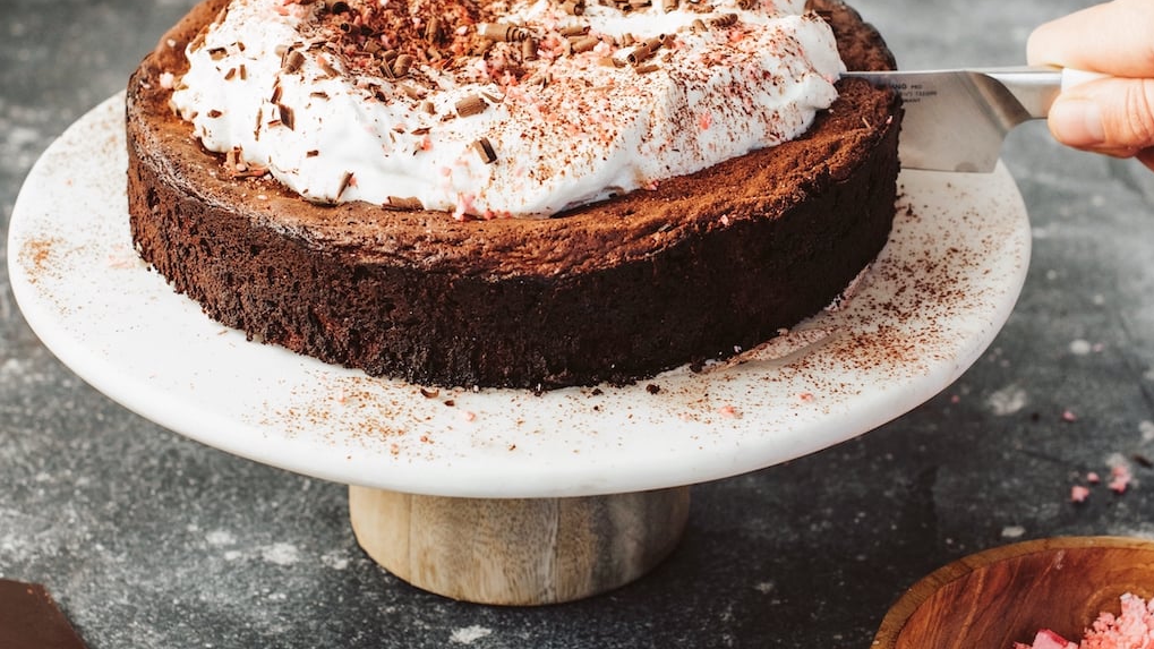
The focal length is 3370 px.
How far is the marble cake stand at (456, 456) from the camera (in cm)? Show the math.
Opposite edges: (6, 251), (1003, 328)
Actual size ≈ 26.3 cm
Size in pixels = √((1003 − 6)² + (328 − 251)²) = 1000 px
Distance from the camera = focal length × actual size ÷ size in pixels = 3370 × 26.3 ÷ 1000 = 88.6 cm
